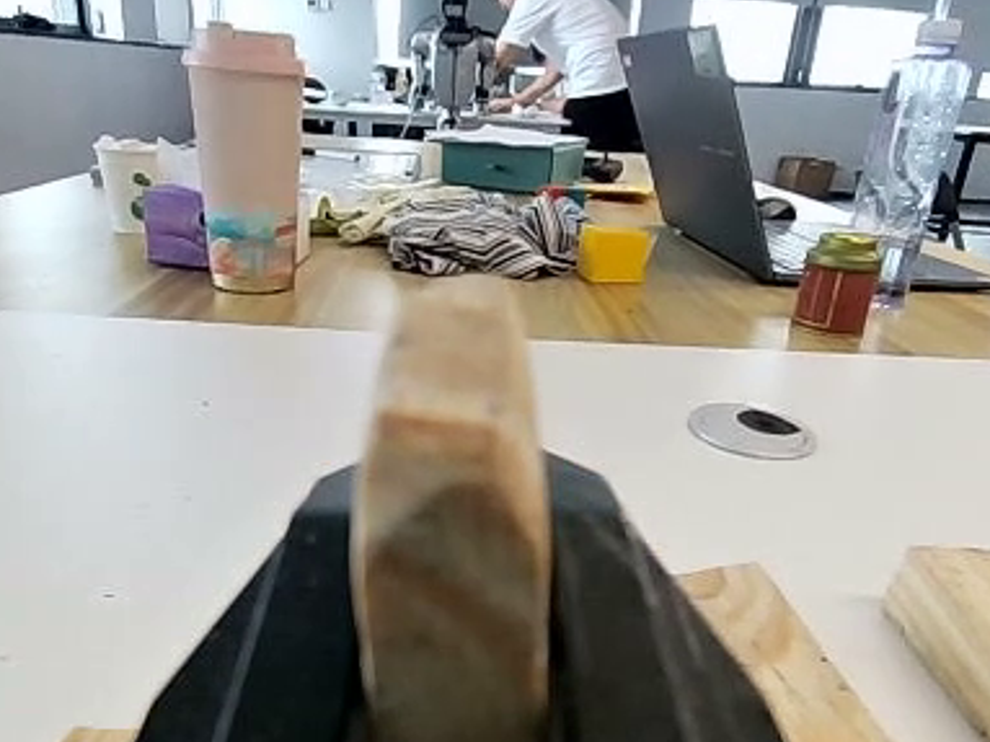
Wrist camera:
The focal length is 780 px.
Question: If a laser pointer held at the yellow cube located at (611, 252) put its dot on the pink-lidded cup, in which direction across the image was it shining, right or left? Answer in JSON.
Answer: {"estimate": "left"}

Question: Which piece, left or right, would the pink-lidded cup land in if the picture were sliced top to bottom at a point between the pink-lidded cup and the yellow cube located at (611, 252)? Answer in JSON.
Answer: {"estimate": "left"}

